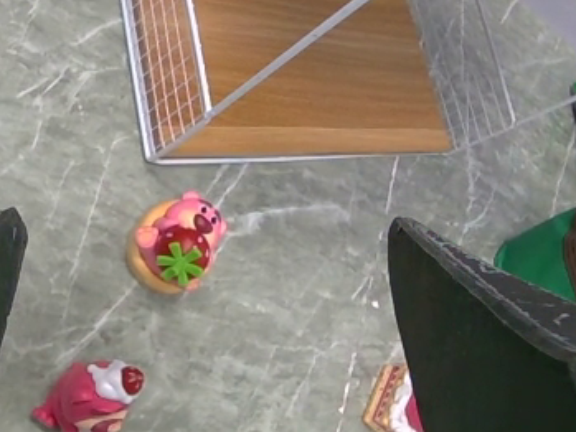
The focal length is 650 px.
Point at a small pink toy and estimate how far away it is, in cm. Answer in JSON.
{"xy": [86, 404], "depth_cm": 30.9}
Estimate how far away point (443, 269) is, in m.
0.110
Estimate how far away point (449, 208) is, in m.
0.572
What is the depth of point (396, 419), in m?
0.433
